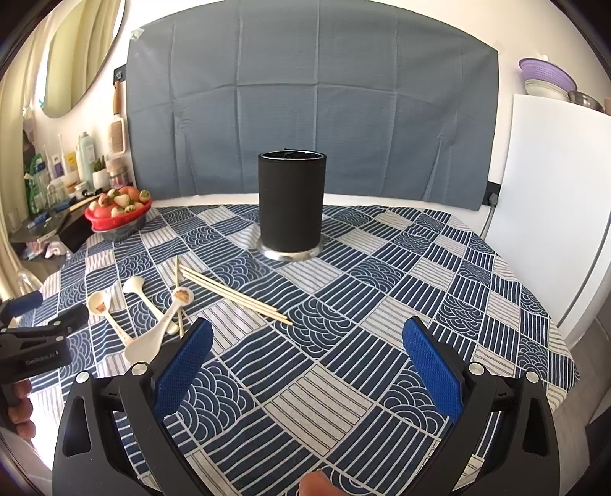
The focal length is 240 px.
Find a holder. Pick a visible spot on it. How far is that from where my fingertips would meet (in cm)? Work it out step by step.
Where the fingertips would meet: at (306, 318), depth ~ 12.9 cm
Holder: at (292, 198), depth ~ 33.2 cm
Forward = object depth - fingertip depth = 33.2 - 12.9 = 20.3 cm
Right of the fingertips ~ -1.9 cm
Down from the fingertips ~ -11.6 cm
Total distance = sqrt(forward**2 + right**2 + down**2) = sqrt(20.3**2 + (-1.9)**2 + (-11.6)**2) = 23.5 cm
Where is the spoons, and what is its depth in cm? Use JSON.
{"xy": [149, 305], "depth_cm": 26.5}
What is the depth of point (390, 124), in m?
0.528
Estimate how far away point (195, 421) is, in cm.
15.5
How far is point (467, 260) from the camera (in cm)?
40.0
